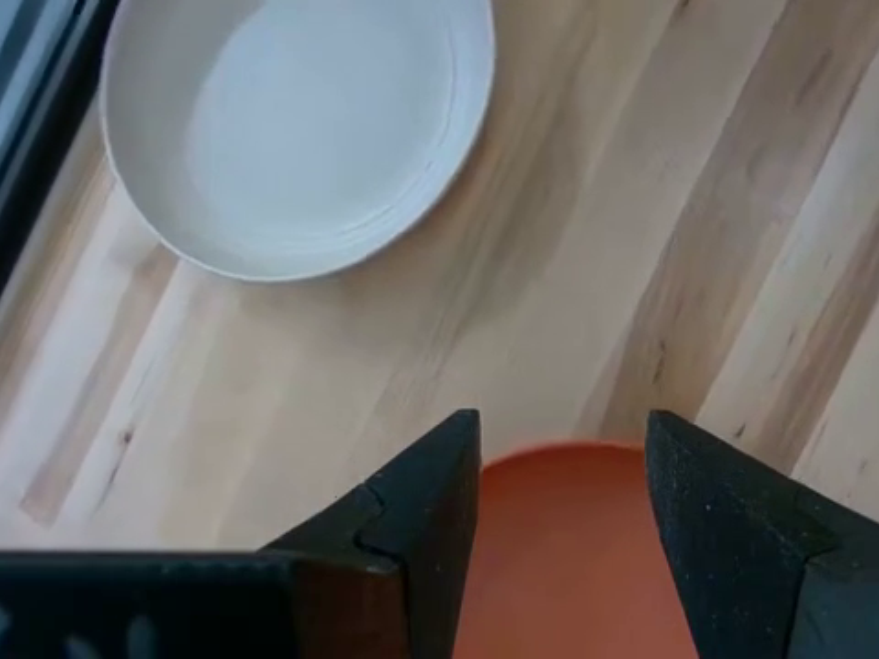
[request] Fingertips: closer than 12 centimetres to the white plate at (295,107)? (yes/no)
[reply] no
